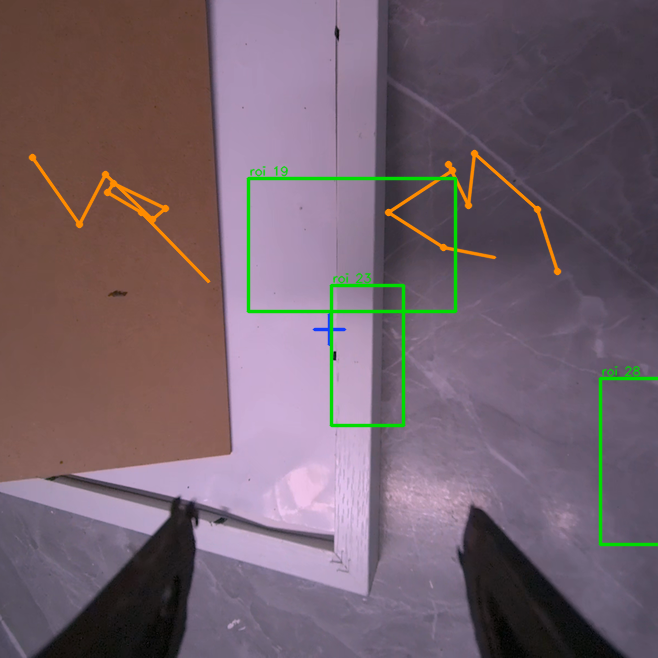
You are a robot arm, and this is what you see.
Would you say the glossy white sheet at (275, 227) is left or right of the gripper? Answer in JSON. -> {"result": "left"}
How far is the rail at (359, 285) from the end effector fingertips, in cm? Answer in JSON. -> {"result_cm": 10.9}
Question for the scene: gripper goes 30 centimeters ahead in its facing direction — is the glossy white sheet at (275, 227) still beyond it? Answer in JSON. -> {"result": false}
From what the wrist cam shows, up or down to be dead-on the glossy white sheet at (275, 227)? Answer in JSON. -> {"result": "up"}
